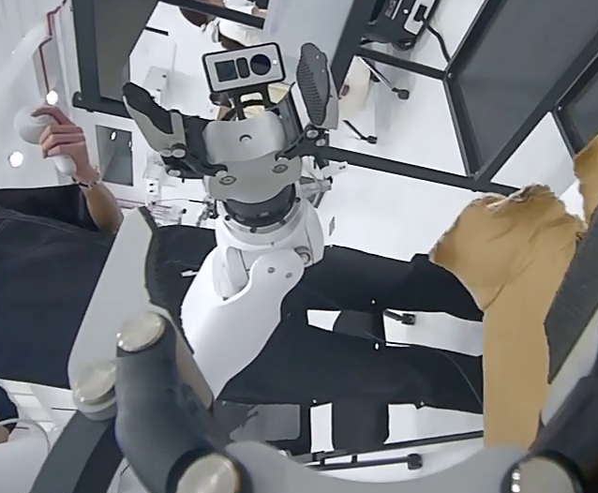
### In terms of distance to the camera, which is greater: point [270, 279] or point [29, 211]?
Point [29, 211] sits farther back.

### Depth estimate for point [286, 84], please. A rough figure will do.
Somewhere near 39 cm.

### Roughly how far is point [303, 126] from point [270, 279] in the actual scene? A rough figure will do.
They're about 18 cm apart.

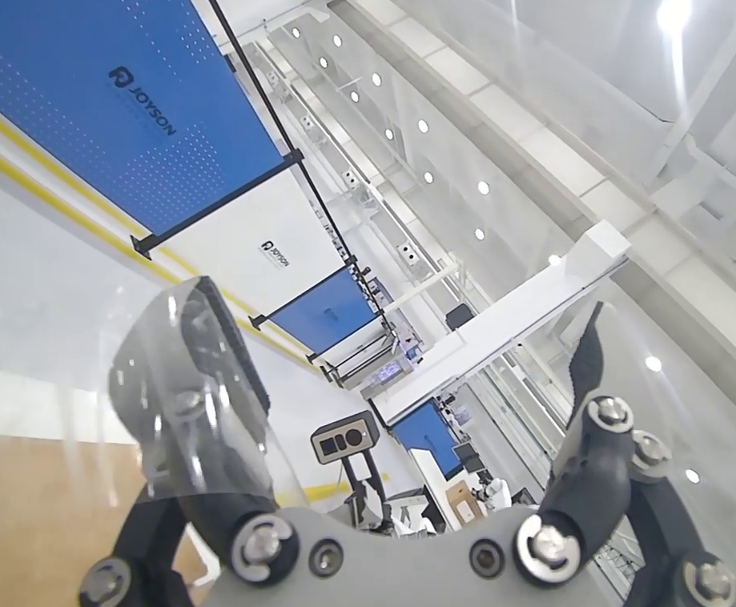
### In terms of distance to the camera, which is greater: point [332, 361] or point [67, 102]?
Point [332, 361] sits farther back.

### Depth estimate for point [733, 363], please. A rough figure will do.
Somewhere near 519 cm.

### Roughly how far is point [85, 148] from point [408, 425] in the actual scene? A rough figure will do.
They're about 572 cm apart.

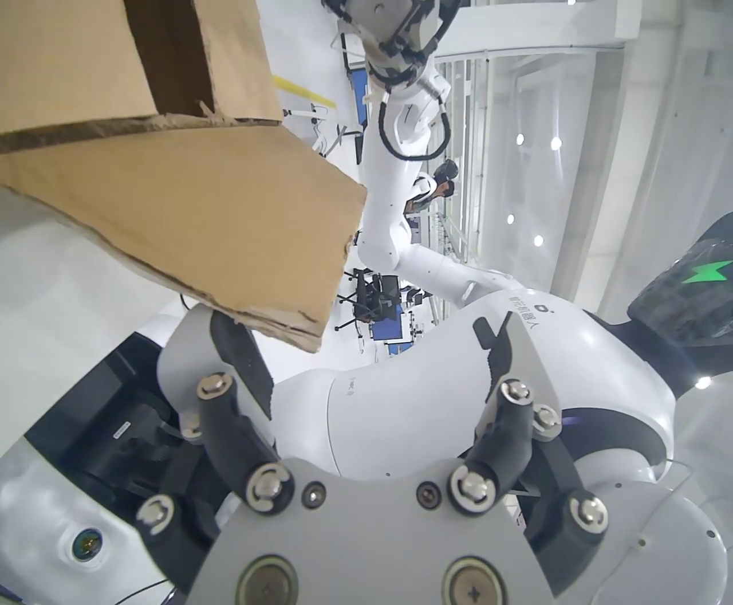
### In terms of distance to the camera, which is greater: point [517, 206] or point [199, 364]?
Point [517, 206] sits farther back.

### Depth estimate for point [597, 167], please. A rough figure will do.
Somewhere near 544 cm.

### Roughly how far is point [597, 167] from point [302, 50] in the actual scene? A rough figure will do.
They're about 604 cm apart.

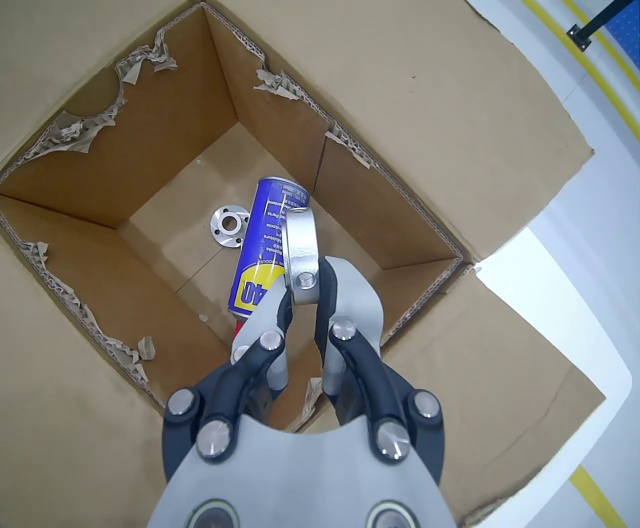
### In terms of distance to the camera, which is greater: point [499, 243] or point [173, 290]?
Point [173, 290] sits farther back.

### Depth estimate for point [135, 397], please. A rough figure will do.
Somewhere near 16 cm.

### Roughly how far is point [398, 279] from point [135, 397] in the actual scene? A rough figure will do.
They're about 24 cm apart.

